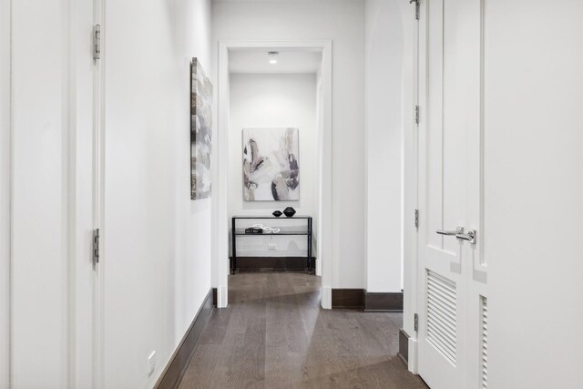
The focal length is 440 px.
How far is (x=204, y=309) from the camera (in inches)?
135

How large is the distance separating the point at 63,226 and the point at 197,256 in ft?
6.85

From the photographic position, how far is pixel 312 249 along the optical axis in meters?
6.05

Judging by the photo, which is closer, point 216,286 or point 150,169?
point 150,169

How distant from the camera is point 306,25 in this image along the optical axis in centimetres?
404

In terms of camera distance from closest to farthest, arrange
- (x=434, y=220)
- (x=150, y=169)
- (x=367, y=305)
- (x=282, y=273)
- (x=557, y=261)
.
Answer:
(x=557, y=261), (x=150, y=169), (x=434, y=220), (x=367, y=305), (x=282, y=273)

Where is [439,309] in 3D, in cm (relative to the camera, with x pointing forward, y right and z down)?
(226, 76, 59)

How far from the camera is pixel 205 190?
10.8 feet

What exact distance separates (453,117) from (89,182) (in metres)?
1.58

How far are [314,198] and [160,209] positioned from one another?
13.3 feet

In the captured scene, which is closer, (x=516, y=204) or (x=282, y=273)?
(x=516, y=204)

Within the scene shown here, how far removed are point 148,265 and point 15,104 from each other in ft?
3.65

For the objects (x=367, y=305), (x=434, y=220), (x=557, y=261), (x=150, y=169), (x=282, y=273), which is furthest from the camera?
(x=282, y=273)

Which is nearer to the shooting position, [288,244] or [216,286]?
[216,286]

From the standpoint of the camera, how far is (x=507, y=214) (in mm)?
1513

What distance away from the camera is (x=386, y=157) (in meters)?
3.88

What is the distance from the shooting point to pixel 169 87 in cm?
234

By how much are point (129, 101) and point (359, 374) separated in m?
1.90

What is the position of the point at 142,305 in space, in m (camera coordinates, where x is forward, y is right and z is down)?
(1.84, -0.62, 0.46)

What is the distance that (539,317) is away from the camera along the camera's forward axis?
132 centimetres

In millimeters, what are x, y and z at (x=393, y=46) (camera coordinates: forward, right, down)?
(3783, 870, -1264)

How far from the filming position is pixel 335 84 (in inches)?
157

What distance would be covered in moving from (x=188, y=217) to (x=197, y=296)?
2.31 ft
